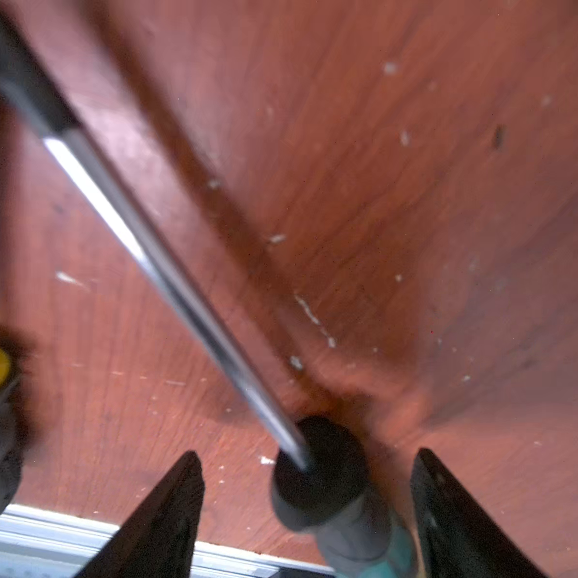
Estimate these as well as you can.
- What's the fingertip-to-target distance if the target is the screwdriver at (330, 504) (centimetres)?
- approximately 1.0cm
